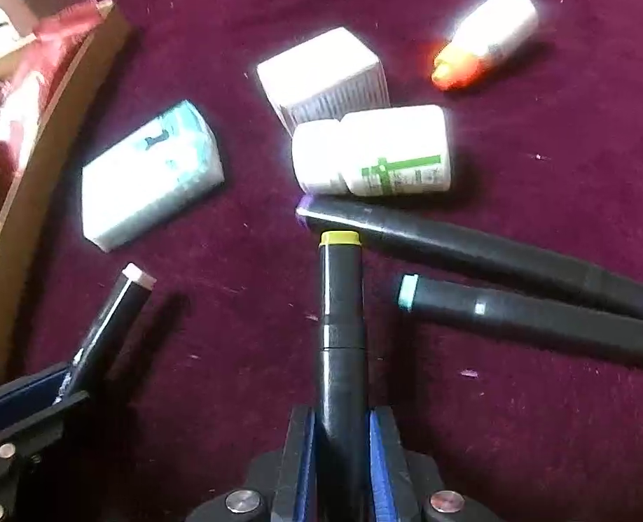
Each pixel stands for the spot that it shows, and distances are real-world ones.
I want to know how far pixel (230, 263) is from pixel (96, 450). Round it. Don't use digits.
Answer:
Eleven centimetres
Is pixel (57, 301) nearer the camera than pixel (96, 450), or is it the reverse?
Answer:
Pixel (96, 450)
What is the depth value of pixel (303, 411)? Round it. Don't use digits.
Answer:
Eleven centimetres
Tell me the distance from the viewpoint to pixel (600, 326). Round it. Don't use digits.
Answer:
Twelve centimetres
How far does the camera sit from pixel (158, 477)? Round it. Don't use digits.
Answer:
Fifteen centimetres
Tell me the distance from the camera to pixel (230, 263). Round it. Don't use digits.
Answer:
Nineteen centimetres
